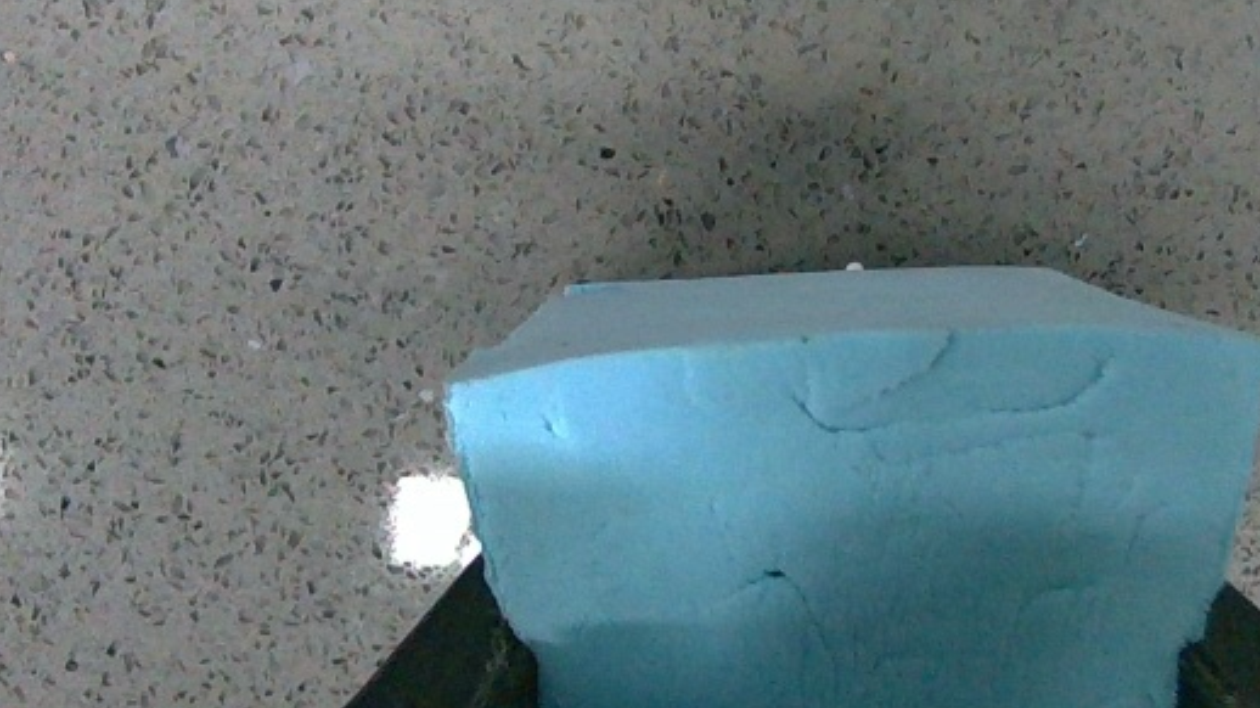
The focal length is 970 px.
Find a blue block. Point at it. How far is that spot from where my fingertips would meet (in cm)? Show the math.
Where the fingertips would meet: at (810, 521), depth ≈ 10.2 cm
Blue block: at (855, 551), depth ≈ 7.2 cm
Forward = object depth - fingertip depth = 7.2 - 10.2 = -3.0 cm
Right of the fingertips ≈ 0.1 cm
Down from the fingertips ≈ -0.4 cm
Straight-line distance = sqrt(forward^2 + right^2 + down^2) = sqrt((-3.0)^2 + 0.1^2 + (-0.4)^2) = 3.0 cm
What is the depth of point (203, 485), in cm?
19.2
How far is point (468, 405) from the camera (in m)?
0.071
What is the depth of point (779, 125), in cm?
19.5
